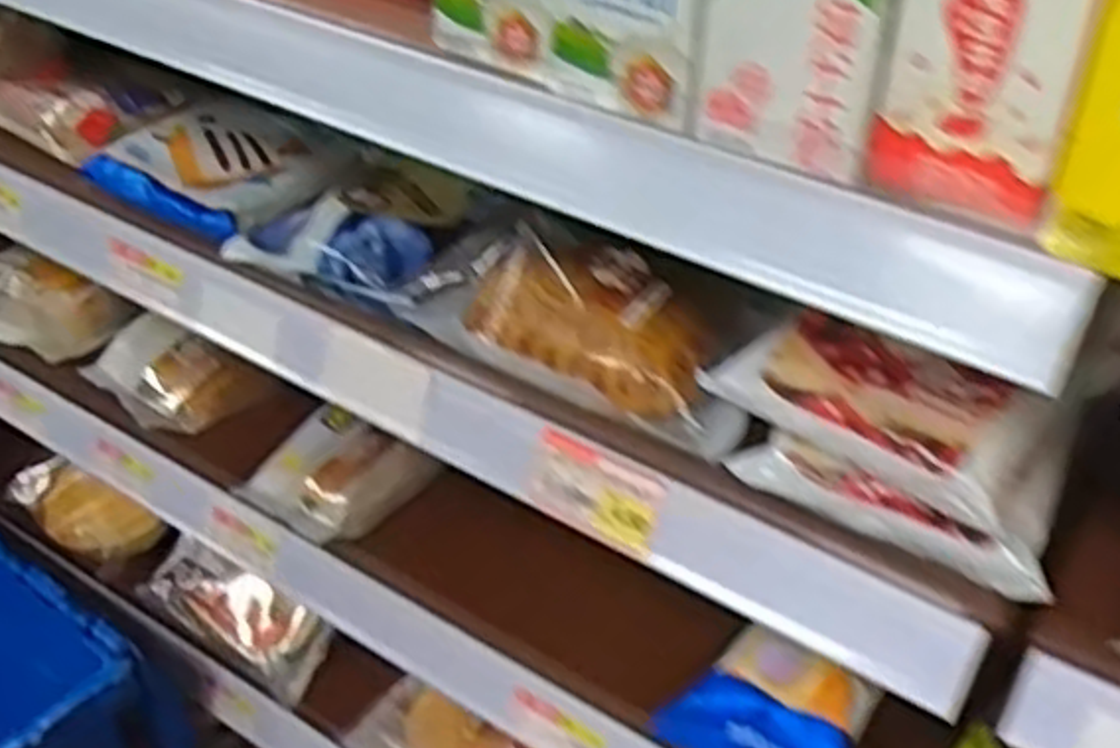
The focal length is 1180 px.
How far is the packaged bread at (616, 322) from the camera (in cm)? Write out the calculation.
Opposite edges: (413, 305), (742, 443)
Actual span ≈ 17.7 cm
Span in pixels = √((742 - 413)² + (443 - 305)²) = 357 px
Distance = focal length · actual span / span in pixels = 1180 · 17.7 / 357 = 58.5 cm
